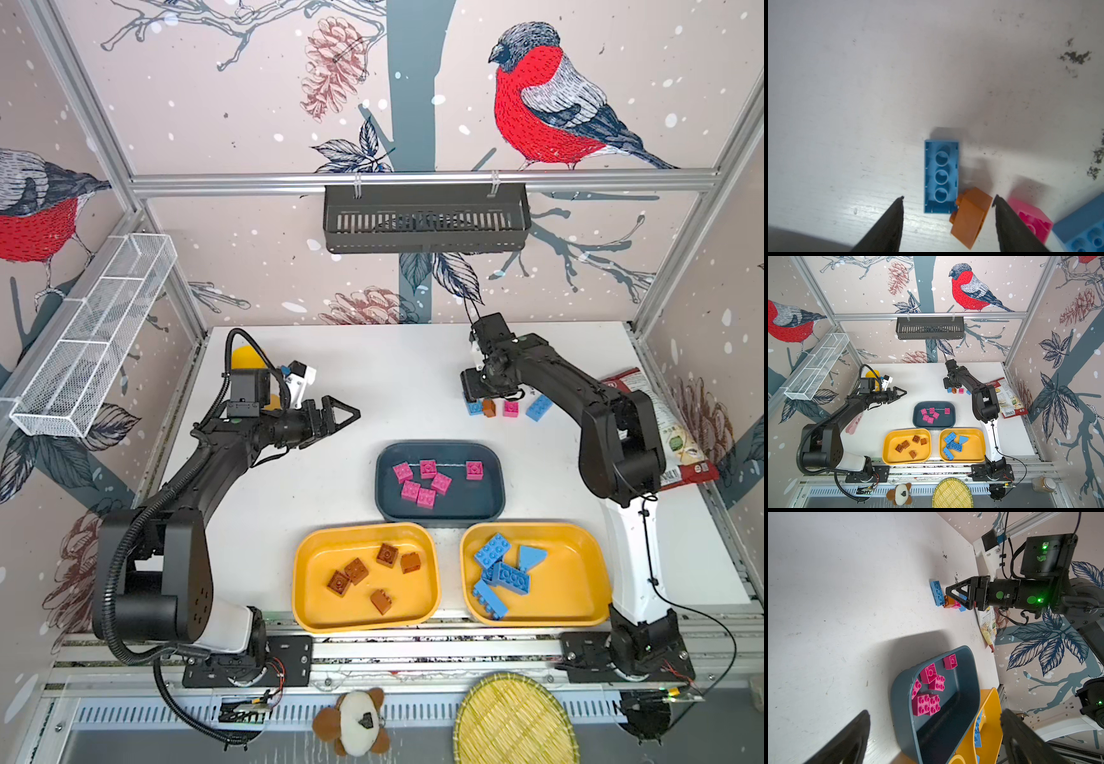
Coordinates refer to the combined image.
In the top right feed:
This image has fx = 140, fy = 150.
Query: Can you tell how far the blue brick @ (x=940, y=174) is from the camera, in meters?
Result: ~0.13 meters
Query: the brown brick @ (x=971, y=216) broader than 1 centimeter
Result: yes
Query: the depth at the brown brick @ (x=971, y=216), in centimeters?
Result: ~11 centimeters
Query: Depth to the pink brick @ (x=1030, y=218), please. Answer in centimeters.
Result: ~12 centimeters
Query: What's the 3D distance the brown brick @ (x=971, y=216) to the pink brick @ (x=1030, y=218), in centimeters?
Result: ~5 centimeters
